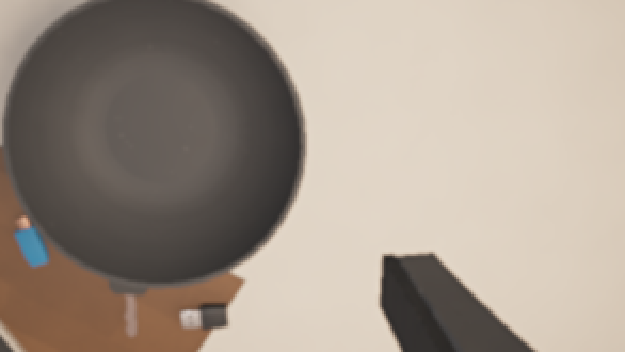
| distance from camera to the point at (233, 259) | 30.2 centimetres. |
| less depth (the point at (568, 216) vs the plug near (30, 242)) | The plug near (30, 242). |
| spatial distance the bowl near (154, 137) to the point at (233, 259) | 8.2 centimetres. |
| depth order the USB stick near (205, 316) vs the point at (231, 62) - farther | The USB stick near (205, 316). |
